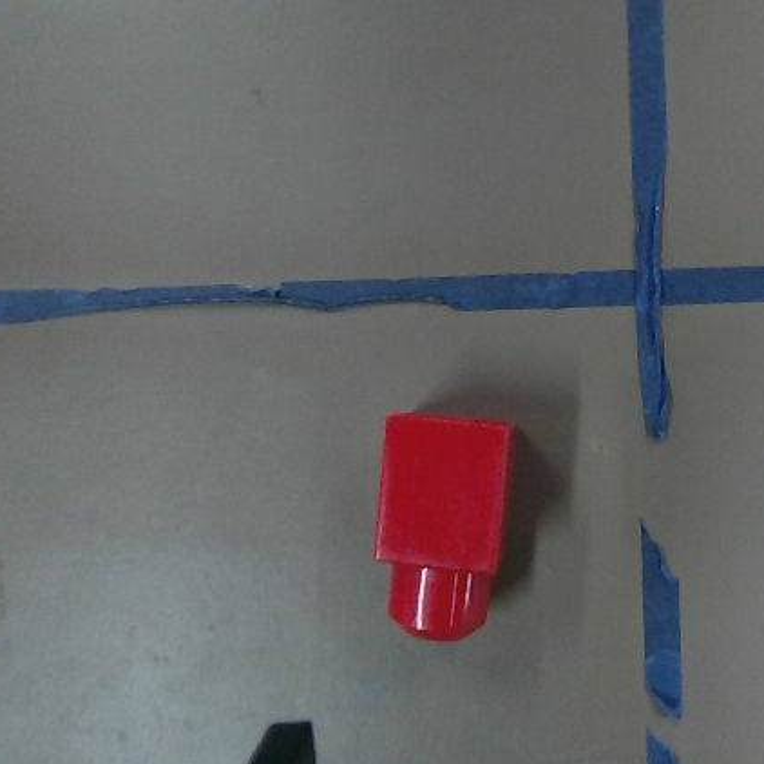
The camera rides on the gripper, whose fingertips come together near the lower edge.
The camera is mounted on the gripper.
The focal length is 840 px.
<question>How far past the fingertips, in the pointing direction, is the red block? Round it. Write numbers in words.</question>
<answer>Five centimetres.</answer>
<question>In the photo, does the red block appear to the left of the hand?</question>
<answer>Yes.</answer>
